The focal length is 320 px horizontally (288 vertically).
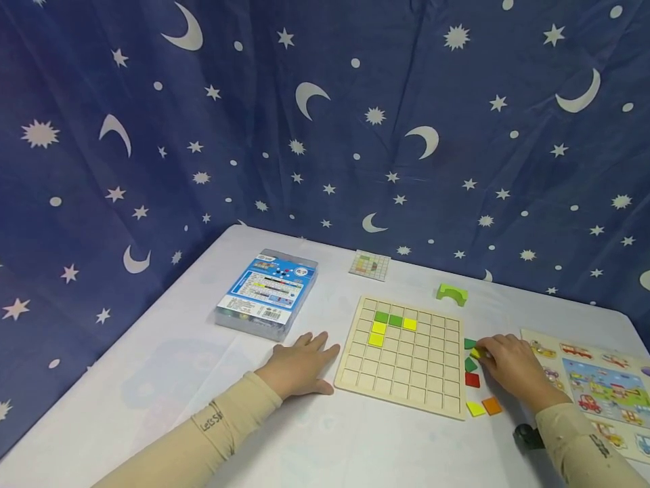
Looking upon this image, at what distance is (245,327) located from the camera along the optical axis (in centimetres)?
59.7

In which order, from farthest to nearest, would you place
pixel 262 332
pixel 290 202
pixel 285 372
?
1. pixel 290 202
2. pixel 262 332
3. pixel 285 372

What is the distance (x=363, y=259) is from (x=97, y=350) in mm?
527

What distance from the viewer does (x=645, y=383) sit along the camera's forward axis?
559 millimetres

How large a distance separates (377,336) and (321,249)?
11.15 inches

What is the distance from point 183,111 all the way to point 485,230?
0.65m

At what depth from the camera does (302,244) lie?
0.81 metres

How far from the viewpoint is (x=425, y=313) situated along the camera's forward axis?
26.06 inches

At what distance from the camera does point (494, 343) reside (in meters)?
0.54

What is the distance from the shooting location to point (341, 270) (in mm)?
751

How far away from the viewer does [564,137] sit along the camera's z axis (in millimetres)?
508

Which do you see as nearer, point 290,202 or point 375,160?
point 375,160

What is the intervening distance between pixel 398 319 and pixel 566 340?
0.37m

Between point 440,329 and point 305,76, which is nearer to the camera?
point 305,76

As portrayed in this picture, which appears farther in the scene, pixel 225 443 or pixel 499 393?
pixel 499 393

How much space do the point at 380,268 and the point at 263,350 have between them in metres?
0.34

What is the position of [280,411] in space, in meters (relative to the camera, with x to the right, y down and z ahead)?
(-0.066, 0.282, 0.502)

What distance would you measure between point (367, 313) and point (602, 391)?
46.3 centimetres

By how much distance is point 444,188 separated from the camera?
0.62 meters

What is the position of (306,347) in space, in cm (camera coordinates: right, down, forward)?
(-2.8, 18.5, 52.7)

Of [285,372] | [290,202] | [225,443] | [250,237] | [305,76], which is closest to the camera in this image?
[225,443]

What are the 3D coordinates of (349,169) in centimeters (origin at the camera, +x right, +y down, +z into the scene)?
(4.9, -16.2, 63.9)

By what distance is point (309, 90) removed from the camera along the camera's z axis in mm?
541
